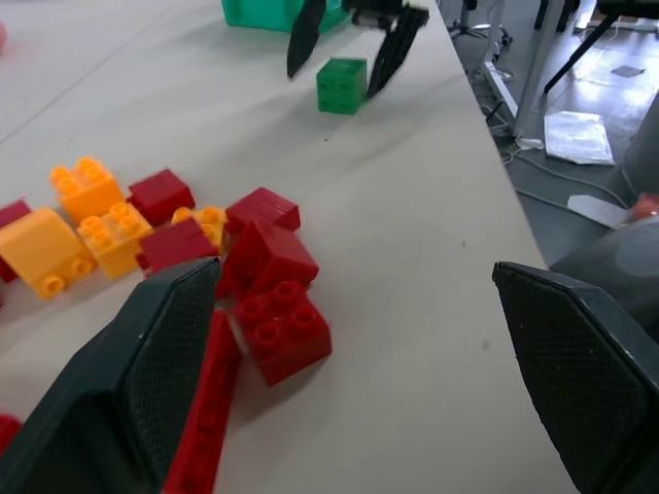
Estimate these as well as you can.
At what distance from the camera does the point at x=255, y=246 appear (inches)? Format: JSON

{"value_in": 7.1}

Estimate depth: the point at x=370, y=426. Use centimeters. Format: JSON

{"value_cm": 14.8}

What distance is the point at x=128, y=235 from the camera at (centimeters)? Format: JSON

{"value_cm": 20.5}

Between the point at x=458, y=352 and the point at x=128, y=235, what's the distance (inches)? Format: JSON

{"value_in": 6.6}

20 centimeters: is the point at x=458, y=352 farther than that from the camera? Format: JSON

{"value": false}

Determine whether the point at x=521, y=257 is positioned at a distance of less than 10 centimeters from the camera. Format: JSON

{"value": false}

